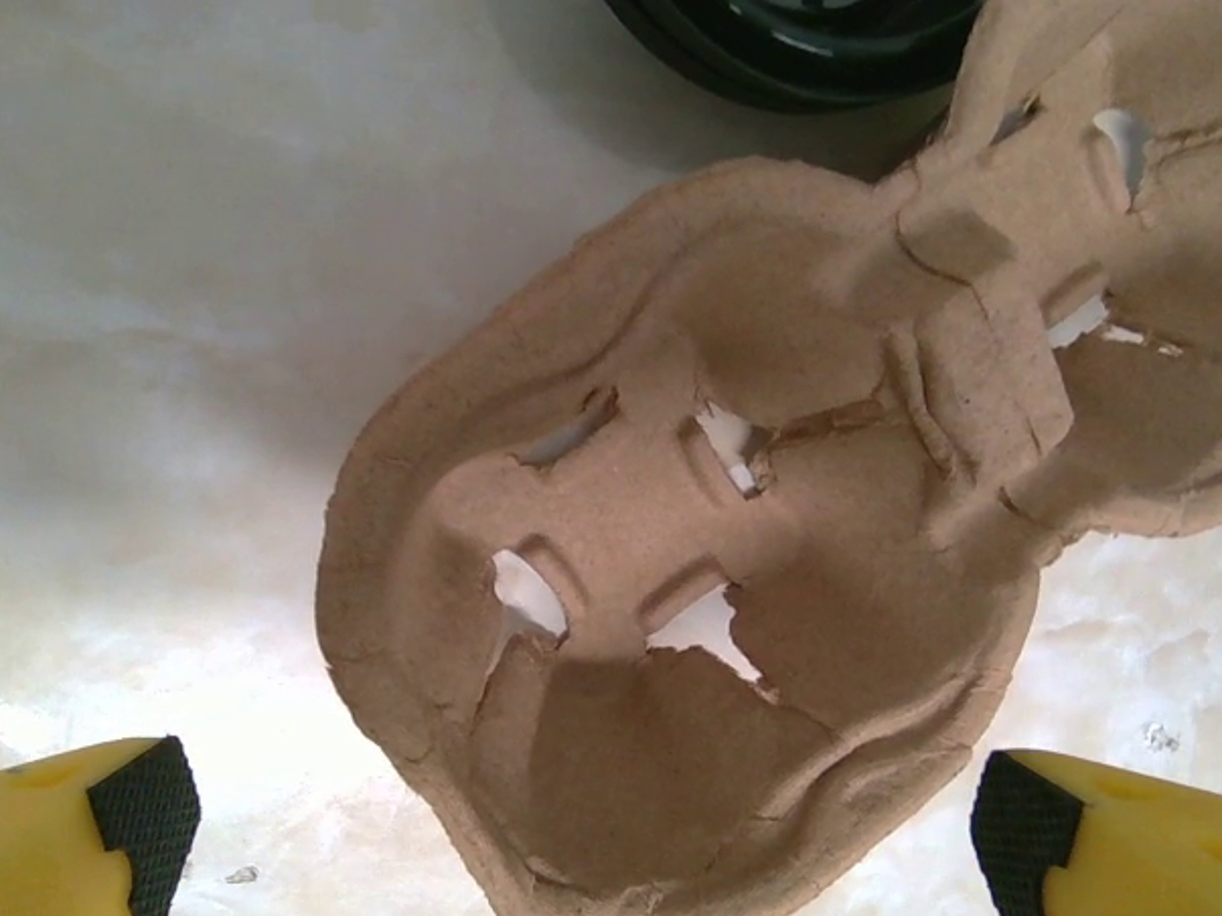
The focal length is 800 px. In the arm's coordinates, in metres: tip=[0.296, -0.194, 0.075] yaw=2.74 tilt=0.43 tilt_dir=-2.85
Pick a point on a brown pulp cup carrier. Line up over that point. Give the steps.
Brown pulp cup carrier: pixel (714, 611)
Where the gripper would land: (498, 651)
Error right in the picture ≈ 0.049 m
Error up in the picture ≈ -0.002 m
Picture right, in the arm's axes = (cos(yaw), sin(yaw)) = (cos(2.74), sin(2.74)) = (-0.920, 0.391)
Picture up, in the arm's axes = (-sin(yaw), cos(yaw)) = (-0.391, -0.920)
Move = error right × picture right + error up × picture up = 0.049 × (-0.920, 0.391) + (-0.002) × (-0.391, -0.920) = (-0.044, 0.021) m
Target = tip + move = (0.296, -0.194) + (-0.044, 0.021) = (0.252, -0.173) m
Distance to move = √((-0.044)² + 0.021²) = 0.049 m
Lined up already (within 0.02 m)? 0.049 ≥ 0.02, so no
